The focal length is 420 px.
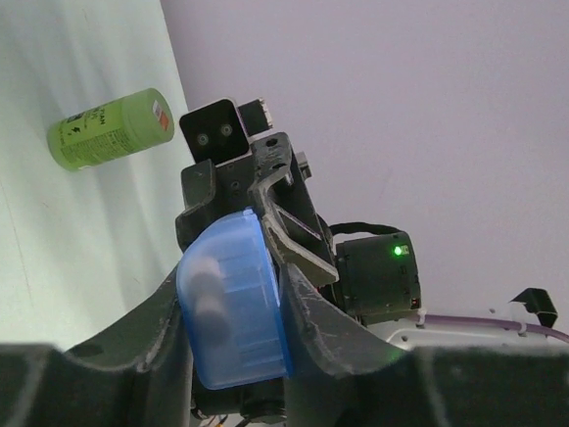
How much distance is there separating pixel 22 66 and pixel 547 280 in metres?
0.788

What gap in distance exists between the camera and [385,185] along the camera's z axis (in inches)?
29.45

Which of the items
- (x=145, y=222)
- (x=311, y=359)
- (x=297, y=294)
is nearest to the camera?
(x=311, y=359)

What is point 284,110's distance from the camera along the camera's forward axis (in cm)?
76.5

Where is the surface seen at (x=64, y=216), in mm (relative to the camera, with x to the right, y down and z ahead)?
(-202, 3, 368)

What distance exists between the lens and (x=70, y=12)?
0.448 meters

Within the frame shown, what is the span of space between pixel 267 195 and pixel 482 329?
0.306 metres

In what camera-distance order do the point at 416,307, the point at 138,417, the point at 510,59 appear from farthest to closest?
the point at 510,59 > the point at 416,307 > the point at 138,417

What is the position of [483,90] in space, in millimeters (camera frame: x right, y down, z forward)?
(314, -195, 700)

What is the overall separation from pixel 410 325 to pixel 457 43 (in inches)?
20.36

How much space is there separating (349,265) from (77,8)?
0.425 metres

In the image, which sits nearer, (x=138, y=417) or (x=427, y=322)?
(x=138, y=417)

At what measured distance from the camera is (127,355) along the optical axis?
0.232 feet

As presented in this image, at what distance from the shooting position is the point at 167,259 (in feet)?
1.761

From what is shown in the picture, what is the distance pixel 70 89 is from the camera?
16.41 inches

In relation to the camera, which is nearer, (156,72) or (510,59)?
(156,72)

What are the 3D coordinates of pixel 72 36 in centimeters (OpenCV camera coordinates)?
(-23.1, -19.3, 44.3)

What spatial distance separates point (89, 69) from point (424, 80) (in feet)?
1.704

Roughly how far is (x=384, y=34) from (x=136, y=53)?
40.4 centimetres

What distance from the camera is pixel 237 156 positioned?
293mm

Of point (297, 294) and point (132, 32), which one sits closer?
point (297, 294)

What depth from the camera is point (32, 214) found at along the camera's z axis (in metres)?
0.333

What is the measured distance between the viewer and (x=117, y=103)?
357 millimetres
